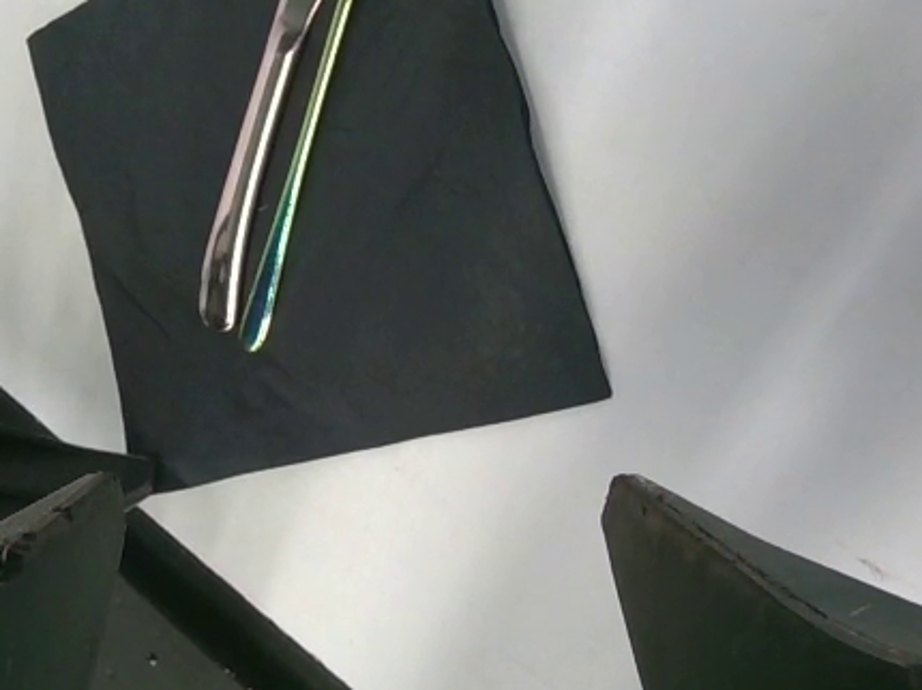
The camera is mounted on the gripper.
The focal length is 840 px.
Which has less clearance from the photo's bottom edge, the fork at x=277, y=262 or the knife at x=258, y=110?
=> the fork
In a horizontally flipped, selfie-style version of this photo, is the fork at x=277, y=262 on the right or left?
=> right
